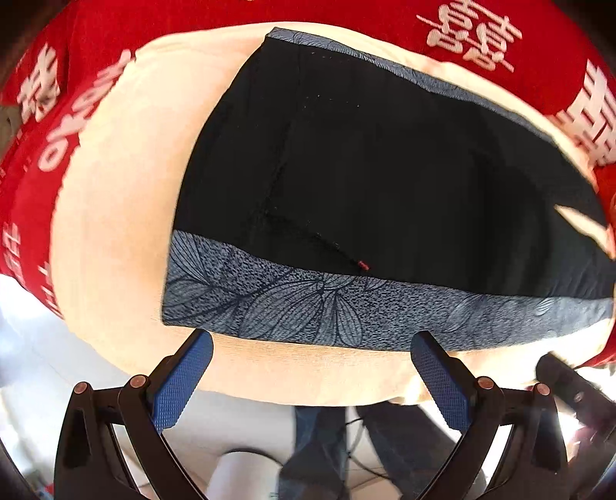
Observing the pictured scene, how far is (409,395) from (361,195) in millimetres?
193

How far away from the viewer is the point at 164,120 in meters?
0.178

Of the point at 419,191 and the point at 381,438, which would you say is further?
the point at 381,438

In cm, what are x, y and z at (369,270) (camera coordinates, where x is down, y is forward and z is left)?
(0.5, 16.5, -4.1)

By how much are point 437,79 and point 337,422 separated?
0.646m

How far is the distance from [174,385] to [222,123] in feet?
0.623

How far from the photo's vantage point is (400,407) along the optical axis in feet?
1.299

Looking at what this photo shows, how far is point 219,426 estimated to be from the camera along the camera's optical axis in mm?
472

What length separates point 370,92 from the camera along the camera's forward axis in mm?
199

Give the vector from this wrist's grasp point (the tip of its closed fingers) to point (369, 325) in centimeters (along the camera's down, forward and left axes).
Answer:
(0.8, 2.7, -4.1)

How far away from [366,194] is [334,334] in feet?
0.345

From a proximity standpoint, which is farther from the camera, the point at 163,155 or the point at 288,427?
the point at 288,427

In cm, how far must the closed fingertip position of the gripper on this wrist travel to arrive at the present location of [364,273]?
5.7

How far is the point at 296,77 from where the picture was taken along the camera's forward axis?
0.190m

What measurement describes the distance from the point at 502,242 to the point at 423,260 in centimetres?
10.3

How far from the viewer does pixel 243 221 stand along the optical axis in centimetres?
15.2

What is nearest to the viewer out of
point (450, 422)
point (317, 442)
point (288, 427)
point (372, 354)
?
point (450, 422)

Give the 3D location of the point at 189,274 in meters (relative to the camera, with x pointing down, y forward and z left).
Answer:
(0.007, 0.136, 0.077)

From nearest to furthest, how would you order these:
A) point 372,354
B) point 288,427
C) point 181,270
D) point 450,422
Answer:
point 450,422 → point 181,270 → point 372,354 → point 288,427

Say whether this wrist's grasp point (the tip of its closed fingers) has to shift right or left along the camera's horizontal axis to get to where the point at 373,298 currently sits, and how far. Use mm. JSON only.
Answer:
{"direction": "right", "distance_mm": 44}

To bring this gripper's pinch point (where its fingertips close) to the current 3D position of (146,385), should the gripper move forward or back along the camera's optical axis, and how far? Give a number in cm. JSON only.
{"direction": "back", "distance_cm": 7.1}

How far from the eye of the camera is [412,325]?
165 mm

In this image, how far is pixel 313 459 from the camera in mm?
304

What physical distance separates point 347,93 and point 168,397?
0.269 metres

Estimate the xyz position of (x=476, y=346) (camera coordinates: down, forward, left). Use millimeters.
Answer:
(79, 173, -155)

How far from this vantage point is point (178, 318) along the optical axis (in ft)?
0.427

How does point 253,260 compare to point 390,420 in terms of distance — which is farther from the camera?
point 390,420
